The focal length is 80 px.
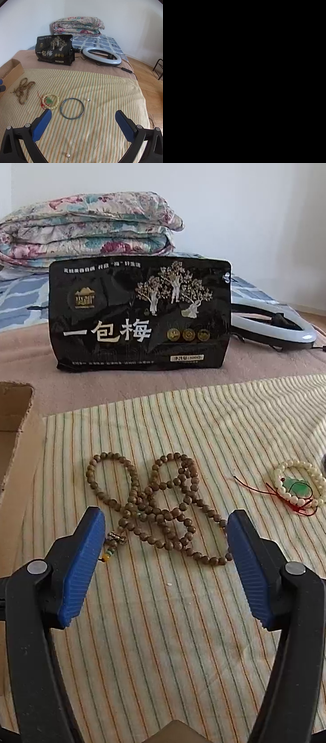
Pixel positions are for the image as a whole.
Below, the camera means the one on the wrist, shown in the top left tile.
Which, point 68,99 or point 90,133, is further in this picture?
point 68,99

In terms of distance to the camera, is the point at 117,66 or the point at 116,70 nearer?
the point at 116,70

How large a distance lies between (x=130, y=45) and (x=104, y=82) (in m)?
1.526

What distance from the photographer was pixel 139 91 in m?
0.273

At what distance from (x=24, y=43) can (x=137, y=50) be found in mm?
1952

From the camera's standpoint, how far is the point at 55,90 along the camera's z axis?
26.0 cm

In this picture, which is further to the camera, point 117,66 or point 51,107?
point 117,66

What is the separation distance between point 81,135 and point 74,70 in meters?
0.269

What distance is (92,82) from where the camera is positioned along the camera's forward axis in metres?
0.296

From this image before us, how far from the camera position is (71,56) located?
361 mm

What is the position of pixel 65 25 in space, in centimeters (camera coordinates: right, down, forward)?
(-22.9, -81.2, 87.6)

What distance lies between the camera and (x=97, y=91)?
10.43 inches

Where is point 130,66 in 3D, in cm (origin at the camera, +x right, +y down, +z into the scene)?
(33.8, -11.1, 45.5)

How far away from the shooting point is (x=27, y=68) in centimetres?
35.7

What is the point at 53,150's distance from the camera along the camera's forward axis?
0.404 ft

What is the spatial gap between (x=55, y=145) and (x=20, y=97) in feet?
0.696

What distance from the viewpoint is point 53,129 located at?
6.54 inches
